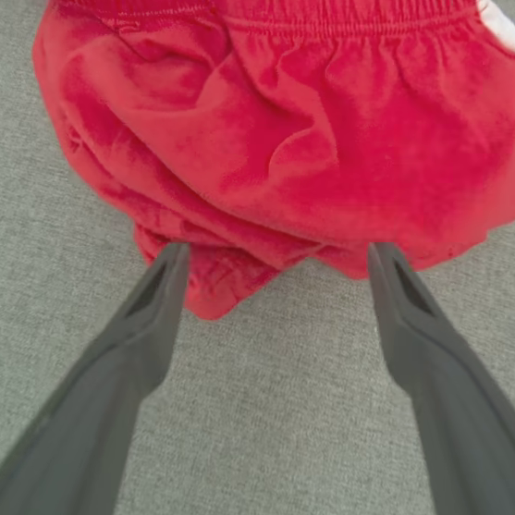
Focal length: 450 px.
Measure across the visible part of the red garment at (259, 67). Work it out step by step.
Physical span: about 15.8 cm
Opposite edges: (51, 117), (499, 10)
Span in pixels = sqrt((499 - 51)^2 + (117 - 10)^2) = 461 px
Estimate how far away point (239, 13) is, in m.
0.144
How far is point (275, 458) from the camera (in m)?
0.152
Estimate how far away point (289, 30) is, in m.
0.138
